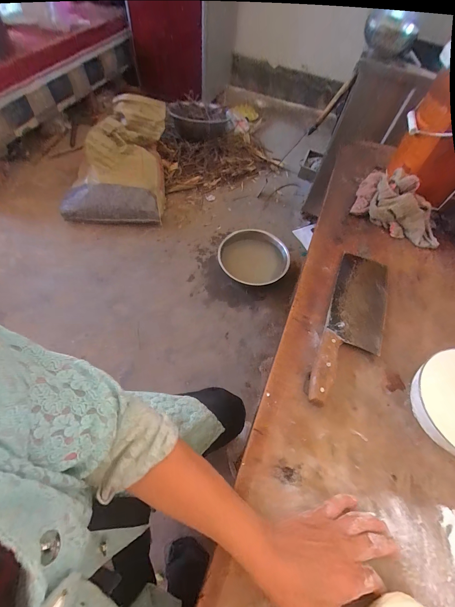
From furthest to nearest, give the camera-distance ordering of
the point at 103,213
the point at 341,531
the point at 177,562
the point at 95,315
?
1. the point at 103,213
2. the point at 95,315
3. the point at 177,562
4. the point at 341,531

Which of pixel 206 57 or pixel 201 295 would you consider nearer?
pixel 201 295

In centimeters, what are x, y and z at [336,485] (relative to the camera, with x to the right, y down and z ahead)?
(14.0, 23.3, 33.6)

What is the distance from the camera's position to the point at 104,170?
117.8 centimetres

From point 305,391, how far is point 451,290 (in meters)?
0.347

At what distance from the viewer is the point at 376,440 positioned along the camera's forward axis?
36.6cm

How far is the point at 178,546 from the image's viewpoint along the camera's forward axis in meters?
0.705

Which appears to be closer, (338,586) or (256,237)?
(338,586)

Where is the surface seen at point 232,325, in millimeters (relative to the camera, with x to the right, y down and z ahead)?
(23, 90, 1088)

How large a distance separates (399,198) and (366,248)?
116 mm

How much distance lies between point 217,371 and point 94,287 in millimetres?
657

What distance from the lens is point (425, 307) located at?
47.0 cm

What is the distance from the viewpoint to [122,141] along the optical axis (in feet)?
4.222

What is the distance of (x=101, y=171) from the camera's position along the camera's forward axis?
120.2 cm

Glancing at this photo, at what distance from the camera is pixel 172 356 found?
1037mm

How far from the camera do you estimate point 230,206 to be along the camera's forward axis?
1336 mm

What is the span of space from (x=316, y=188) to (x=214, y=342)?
889 millimetres

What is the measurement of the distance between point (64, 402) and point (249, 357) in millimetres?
857

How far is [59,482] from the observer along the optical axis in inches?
8.90

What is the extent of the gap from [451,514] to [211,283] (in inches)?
38.43

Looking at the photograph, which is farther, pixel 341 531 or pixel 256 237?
pixel 256 237

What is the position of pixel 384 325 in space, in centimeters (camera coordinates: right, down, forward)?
(27.0, 3.8, 44.9)

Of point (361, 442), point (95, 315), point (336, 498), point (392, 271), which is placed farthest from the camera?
point (95, 315)
